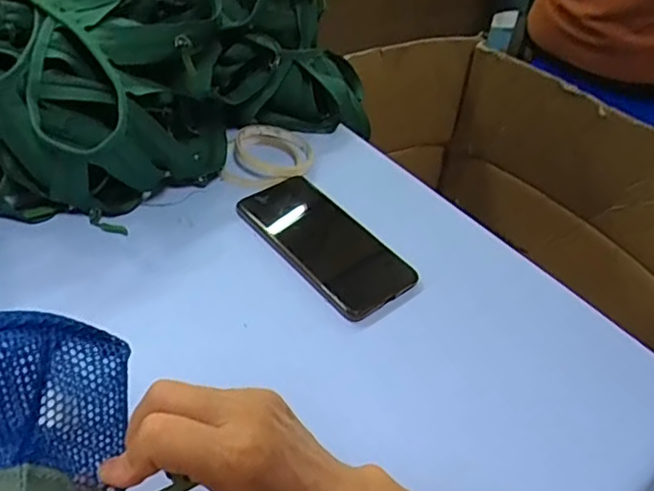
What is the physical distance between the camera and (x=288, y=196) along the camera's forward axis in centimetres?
56.4

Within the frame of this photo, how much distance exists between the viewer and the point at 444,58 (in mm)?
1031

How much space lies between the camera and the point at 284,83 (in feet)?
2.071

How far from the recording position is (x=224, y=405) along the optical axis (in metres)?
0.268

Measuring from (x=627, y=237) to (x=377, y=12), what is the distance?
2.859 ft

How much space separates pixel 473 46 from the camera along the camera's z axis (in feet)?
3.231

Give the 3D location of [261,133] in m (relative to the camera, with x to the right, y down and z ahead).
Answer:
(-0.071, -0.121, 0.638)

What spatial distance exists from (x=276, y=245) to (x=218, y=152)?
136 millimetres

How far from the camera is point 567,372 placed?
0.562 meters

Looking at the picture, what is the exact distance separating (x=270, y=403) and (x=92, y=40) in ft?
1.153

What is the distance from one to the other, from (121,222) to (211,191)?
0.089 m

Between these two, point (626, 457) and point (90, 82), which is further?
point (626, 457)

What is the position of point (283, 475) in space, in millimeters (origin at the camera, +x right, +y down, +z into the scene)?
(-19, 102, 262)

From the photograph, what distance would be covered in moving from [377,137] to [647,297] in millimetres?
619

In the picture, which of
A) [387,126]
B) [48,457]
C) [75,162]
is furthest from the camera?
[387,126]

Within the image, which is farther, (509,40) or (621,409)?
(509,40)

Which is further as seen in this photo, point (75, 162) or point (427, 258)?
point (427, 258)

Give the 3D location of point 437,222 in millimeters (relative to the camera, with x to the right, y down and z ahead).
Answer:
(114, -24, 609)

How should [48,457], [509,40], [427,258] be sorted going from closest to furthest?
[48,457], [427,258], [509,40]

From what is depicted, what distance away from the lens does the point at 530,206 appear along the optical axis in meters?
1.036

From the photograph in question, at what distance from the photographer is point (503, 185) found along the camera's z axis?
1.064 metres

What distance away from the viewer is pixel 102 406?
28.1 centimetres

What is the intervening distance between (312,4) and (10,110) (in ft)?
1.148
